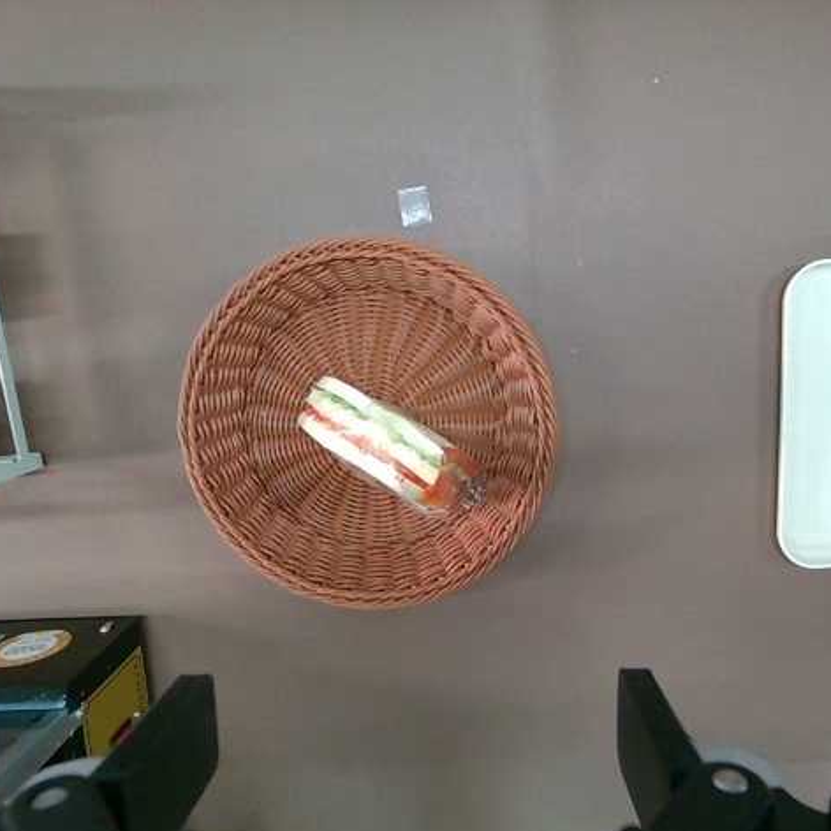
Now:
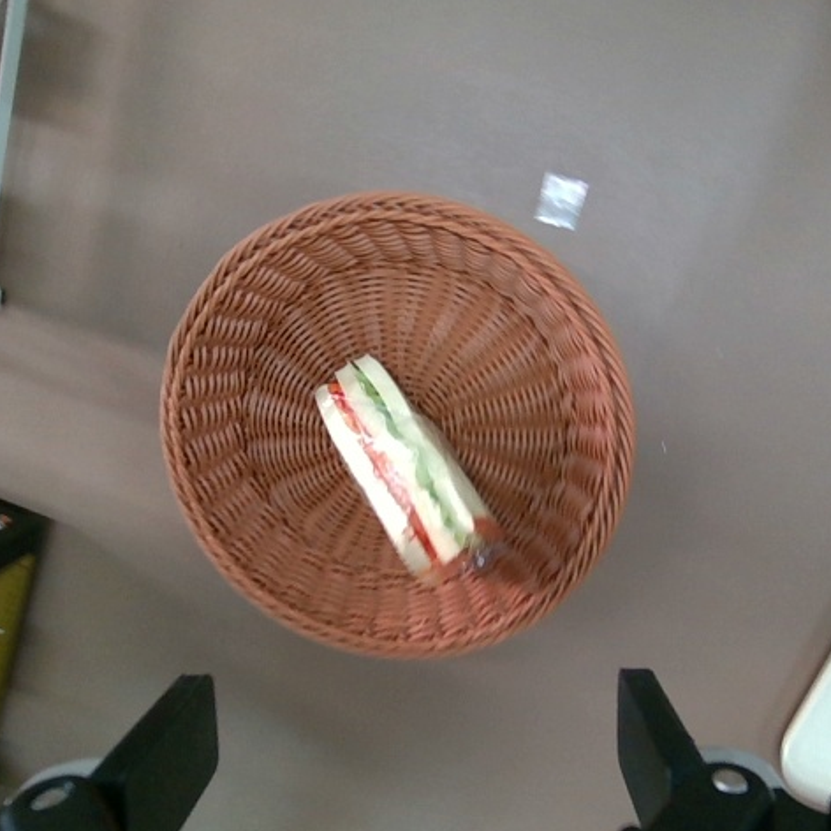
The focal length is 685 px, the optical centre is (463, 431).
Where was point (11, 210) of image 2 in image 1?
[24, 391]
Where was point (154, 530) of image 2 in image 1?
[224, 588]
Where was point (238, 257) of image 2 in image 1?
[200, 345]
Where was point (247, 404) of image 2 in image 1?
[253, 455]
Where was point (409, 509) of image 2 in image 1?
[393, 462]
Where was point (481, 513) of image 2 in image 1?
[449, 445]
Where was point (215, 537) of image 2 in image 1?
[270, 561]
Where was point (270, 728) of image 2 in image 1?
[379, 710]
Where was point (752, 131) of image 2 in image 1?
[526, 97]
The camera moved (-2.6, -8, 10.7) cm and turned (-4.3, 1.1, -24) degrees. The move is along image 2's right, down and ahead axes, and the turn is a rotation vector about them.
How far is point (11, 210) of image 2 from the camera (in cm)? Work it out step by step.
Match in image 1: (24, 391)
Lens distortion: small
With the camera's turn undone = (24, 391) rotated by (4.3, -1.1, 24) degrees = (65, 156)
Disparity in x = 65 − 11 = 54 px
Pixels from centre = 65 − 463 = -398 px
Depth = (focal length × move right − pixels from centre × move ahead) / disparity = (685 × (-2.6) − (-398) × 10.7) / 54 = (-1781 − (-4258.6)) / 54 = 2477.6 / 54 = 45.9 cm
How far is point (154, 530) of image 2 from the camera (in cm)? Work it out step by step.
Match in image 1: (224, 588)
Lens distortion: small
With the camera's turn undone = (224, 588) rotated by (4.3, -1.1, 24) degrees = (179, 424)
Disparity in y = 424 − 530 = -106 px
Pixels from centre = 424 − 431 = -7 px
Depth = (focal length × move down − pixels from centre × move ahead) / disparity = (685 × (-8) − (-7) × 10.7) / (-106) = (-5480 − (-74.9)) / (-106) = -5405.1 / (-106) = 51.0 cm
